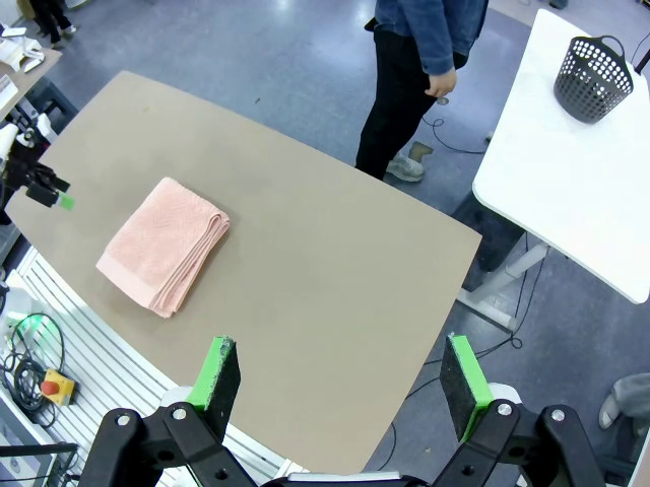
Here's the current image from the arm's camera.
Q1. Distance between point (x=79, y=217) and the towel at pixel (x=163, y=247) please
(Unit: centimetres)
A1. 32.4 cm

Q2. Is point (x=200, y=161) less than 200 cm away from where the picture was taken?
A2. Yes

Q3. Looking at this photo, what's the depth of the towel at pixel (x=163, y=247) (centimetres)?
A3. 68.9 cm

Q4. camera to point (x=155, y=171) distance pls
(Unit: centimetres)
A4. 82.7 cm

